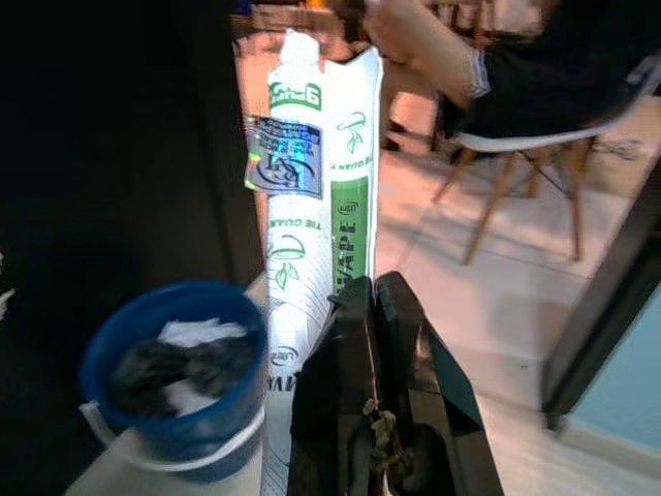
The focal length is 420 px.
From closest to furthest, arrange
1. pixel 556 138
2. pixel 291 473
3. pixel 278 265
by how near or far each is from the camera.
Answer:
pixel 291 473 → pixel 278 265 → pixel 556 138

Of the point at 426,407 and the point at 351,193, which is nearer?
the point at 426,407

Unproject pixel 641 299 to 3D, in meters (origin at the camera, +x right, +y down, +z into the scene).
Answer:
(0.447, 0.082, 0.599)

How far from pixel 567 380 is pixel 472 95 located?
2.109ft

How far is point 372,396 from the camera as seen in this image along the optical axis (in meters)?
0.06

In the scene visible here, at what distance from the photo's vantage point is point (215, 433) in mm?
640

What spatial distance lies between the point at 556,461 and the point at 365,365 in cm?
94.5

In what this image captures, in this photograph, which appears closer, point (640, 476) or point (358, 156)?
point (358, 156)

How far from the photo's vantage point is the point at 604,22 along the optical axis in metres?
0.85

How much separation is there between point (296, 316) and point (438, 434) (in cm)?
5.1

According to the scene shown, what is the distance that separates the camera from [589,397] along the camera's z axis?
0.75 m

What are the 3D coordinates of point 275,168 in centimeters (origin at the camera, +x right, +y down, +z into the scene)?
(-1.6, -2.0, 11.6)

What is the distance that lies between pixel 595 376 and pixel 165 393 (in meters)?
0.74

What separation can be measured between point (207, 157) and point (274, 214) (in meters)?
0.78

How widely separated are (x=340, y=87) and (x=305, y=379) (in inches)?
3.69

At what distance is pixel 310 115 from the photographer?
123 mm

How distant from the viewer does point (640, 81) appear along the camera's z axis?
89.7 cm

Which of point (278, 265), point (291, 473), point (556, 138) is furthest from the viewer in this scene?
point (556, 138)

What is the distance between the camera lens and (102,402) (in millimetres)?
588

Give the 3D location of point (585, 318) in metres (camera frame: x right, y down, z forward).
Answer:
(0.466, 0.140, 0.764)

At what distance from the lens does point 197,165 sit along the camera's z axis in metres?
0.82

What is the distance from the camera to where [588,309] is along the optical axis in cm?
75.8

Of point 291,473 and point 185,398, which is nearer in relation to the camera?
point 291,473
